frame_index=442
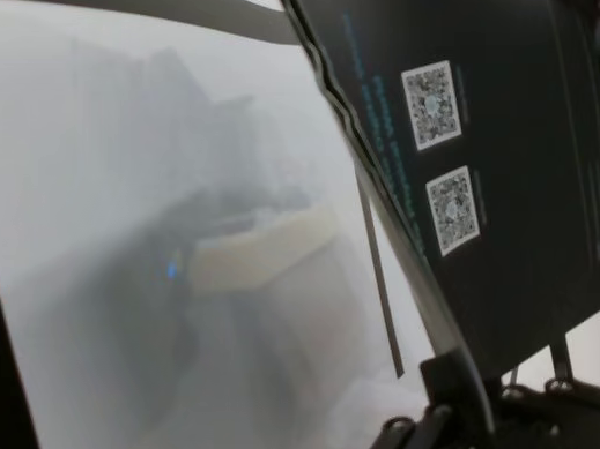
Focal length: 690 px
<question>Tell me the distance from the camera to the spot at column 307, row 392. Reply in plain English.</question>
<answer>Measured from the camera, the spot at column 307, row 392 is 29.1cm away.</answer>
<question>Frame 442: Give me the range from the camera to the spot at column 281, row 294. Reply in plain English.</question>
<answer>The spot at column 281, row 294 lies at roughly 28.1cm from the camera.</answer>
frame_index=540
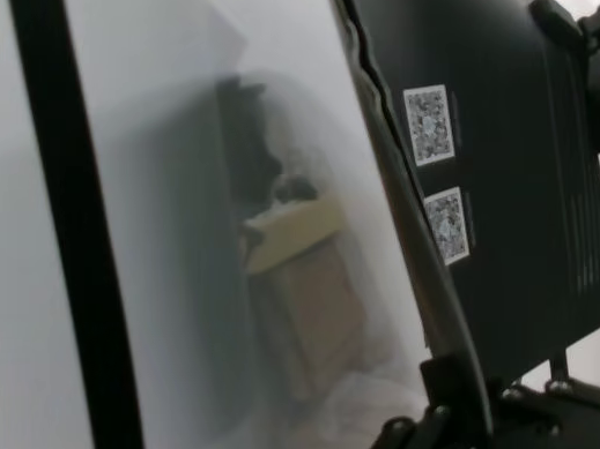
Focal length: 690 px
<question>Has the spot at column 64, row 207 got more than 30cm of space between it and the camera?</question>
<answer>no</answer>
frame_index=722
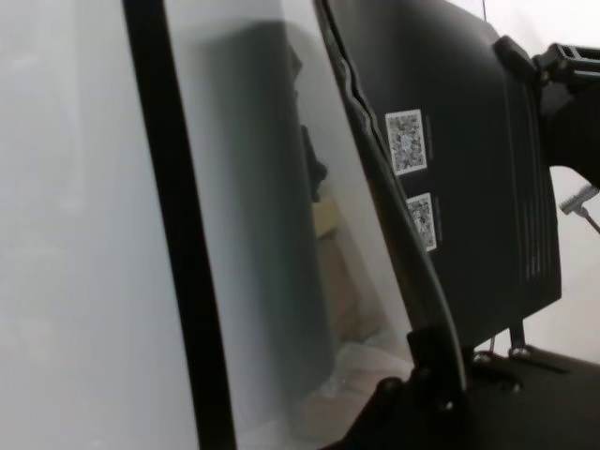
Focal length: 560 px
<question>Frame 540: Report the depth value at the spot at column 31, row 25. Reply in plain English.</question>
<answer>The distance between the lens and the spot at column 31, row 25 is 13.4cm.</answer>
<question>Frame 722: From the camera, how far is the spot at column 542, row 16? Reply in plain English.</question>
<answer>The distance between the camera and the spot at column 542, row 16 comes out to 155.8cm.</answer>
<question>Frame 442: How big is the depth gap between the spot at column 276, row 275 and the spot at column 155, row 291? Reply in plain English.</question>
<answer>The spot at column 276, row 275 is farther from the camera than the spot at column 155, row 291 by 7.8cm.</answer>
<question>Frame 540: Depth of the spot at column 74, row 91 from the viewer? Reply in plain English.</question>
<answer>The estimated depth of the spot at column 74, row 91 from the camera is 14.3cm.</answer>
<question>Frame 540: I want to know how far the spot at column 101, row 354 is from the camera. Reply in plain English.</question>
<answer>Relative to the camera, the spot at column 101, row 354 sits at a depth of 14.3cm.</answer>
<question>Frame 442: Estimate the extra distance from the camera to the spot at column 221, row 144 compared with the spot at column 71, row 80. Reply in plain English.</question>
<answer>The range offset of the spot at column 221, row 144 beyond the spot at column 71, row 80 is 6.9cm.</answer>
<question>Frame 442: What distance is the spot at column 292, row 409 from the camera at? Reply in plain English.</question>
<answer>The distance between the camera and the spot at column 292, row 409 comes out to 27.4cm.</answer>
